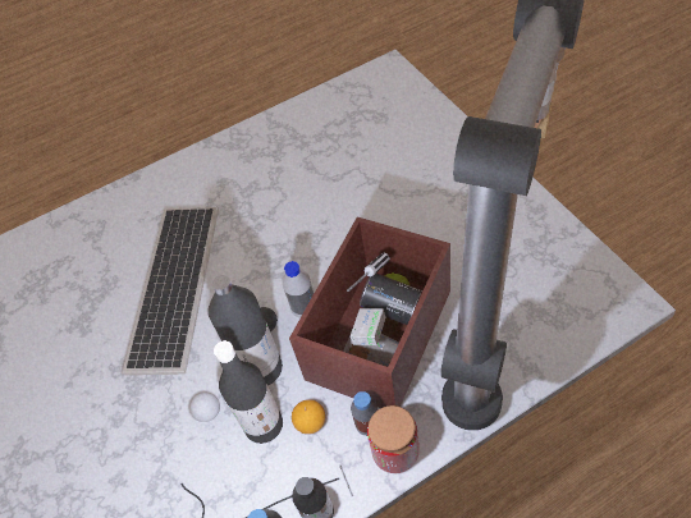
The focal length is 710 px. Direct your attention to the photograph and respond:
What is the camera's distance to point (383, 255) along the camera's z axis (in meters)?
1.412

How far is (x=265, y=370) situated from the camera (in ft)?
4.552

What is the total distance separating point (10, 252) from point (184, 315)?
1.635ft

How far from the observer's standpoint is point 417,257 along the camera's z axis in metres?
1.445

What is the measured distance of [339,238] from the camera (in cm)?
163.0

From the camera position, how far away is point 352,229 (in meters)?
1.423

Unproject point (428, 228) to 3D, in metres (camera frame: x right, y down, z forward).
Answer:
(0.188, -0.070, 1.617)

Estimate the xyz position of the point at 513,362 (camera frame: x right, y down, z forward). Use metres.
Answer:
(0.333, 0.205, 1.395)

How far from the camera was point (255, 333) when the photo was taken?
50.68 inches

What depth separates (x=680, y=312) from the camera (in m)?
2.094

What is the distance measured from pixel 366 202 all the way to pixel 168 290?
0.491 metres

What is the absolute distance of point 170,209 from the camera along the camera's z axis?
5.658 feet

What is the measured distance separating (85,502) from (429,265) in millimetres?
787

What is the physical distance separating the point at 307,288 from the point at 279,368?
0.558 ft

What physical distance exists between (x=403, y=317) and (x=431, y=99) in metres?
0.739

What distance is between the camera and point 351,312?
1.506 meters

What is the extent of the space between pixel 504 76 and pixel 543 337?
62.3 cm

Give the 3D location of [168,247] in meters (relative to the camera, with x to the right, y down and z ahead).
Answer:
(-0.403, -0.026, 1.652)
